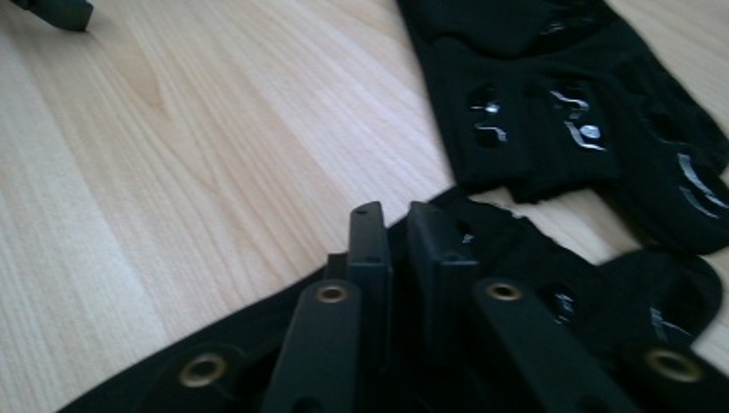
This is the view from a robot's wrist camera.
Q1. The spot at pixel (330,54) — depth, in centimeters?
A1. 17.5

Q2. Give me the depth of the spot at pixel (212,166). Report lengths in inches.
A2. 5.8

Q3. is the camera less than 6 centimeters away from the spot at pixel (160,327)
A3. nope

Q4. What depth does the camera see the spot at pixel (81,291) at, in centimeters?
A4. 12.7

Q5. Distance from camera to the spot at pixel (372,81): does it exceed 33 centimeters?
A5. nope

